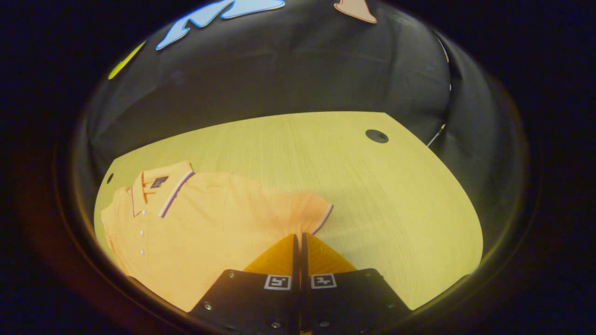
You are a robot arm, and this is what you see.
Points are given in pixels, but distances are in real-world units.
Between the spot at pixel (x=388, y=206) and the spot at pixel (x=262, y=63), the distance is 15.7 in.
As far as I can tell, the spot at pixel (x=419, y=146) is 10.3 in from the camera.
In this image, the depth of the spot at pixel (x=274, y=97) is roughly 12.7 in.
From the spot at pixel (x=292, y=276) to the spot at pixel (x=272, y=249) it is 1.6 in.
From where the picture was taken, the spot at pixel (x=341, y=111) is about 14.3 in away.
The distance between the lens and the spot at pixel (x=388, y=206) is 6.4 in.
